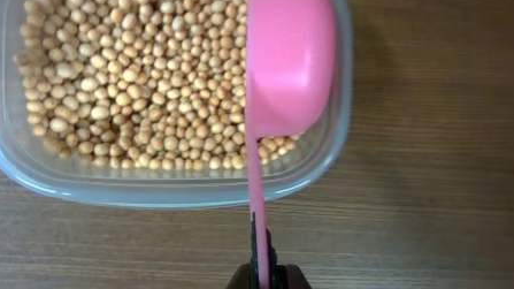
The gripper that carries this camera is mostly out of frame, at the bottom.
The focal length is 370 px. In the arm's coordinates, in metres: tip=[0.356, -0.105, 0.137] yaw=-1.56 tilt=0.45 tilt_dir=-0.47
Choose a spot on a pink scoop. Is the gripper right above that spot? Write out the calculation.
Pink scoop: pixel (290, 48)
Spot straight below the gripper: (269, 282)
Offset right in the picture ≈ 0.011 m
Offset up in the picture ≈ 0.065 m
Picture right, in the arm's axes = (cos(yaw), sin(yaw)) = (cos(-1.56), sin(-1.56)) = (0.011, -1.000)
Picture up, in the arm's axes = (-sin(yaw), cos(yaw)) = (1.000, 0.011)
Move = offset right · picture right + offset up · picture up = 0.011 · (0.011, -1.000) + 0.065 · (1.000, 0.011) = (0.065, -0.010) m
Goal = tip + move = (0.356, -0.105) + (0.065, -0.010) = (0.421, -0.115) m
Distance to move = √(0.065² + (-0.010)²) = 0.066 m
Lined up (within 0.02 m)? 0.066 ≥ 0.02, so no
